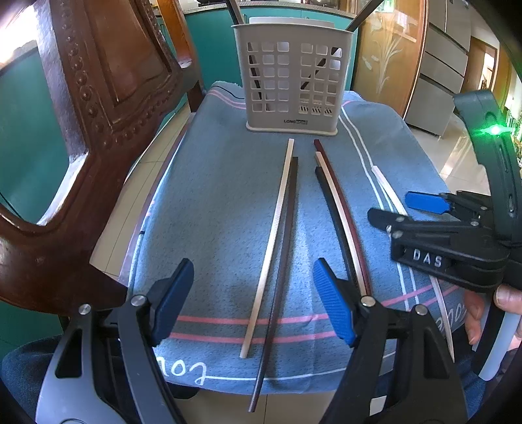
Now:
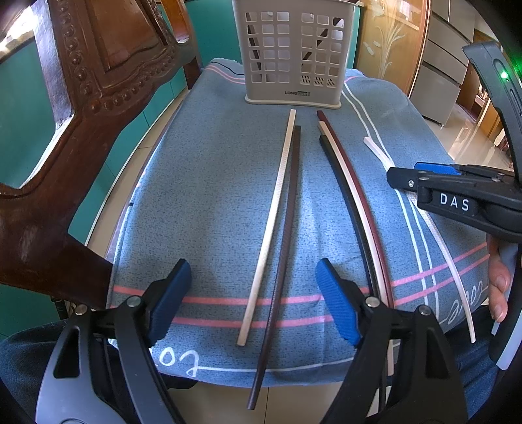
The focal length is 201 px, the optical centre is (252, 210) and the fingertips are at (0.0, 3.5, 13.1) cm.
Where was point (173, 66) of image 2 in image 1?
[177, 93]
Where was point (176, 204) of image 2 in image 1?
[183, 235]
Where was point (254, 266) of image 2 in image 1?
[255, 291]
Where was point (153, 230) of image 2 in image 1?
[164, 258]
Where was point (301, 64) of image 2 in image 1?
[300, 93]
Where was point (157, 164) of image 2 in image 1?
[165, 196]
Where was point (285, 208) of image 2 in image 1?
[282, 239]
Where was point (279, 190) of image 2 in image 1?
[276, 222]
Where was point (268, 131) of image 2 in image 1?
[267, 163]
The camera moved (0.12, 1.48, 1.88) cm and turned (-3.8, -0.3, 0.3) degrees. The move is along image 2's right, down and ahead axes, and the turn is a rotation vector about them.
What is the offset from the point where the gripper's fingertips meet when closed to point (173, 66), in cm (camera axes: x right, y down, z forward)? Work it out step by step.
In image 1: (177, 93)
Lens distortion: too large to triangulate
Depth: about 19.1 cm
Right of the camera: about -10.1 cm
Down from the camera: about -18.4 cm
Offset = (right, down, depth) - fingertips = (-10.1, -18.4, 19.1) - (0.0, 3.5, 13.1) = (-10.1, -21.9, 6.0) cm
Would closing now pinch that exact spot? no
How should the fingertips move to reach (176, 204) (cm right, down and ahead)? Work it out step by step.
In image 1: (183, 235)
Lens distortion: small
With the camera's turn undone = (183, 235) rotated by (3.8, 0.3, -0.3) degrees = (185, 222)
Disparity in y = 222 - 204 = 18 px
Pixels from centre = 222 - 210 = 12 px
Depth = (focal length * move down - pixels from centre * move ahead) / disparity = (201 * 1.48 - 12 * 1.88) / 18 = (297.48 - 22.56) / 18 = 274.92 / 18 = 15.3 cm
Right of the camera: about -6.1 cm
Down from the camera: about -0.5 cm
Offset = (right, down, depth) - fingertips = (-6.1, -0.5, 15.3) - (0.0, 3.5, 13.1) = (-6.1, -4.0, 2.2) cm
Would closing now pinch that exact spot? no
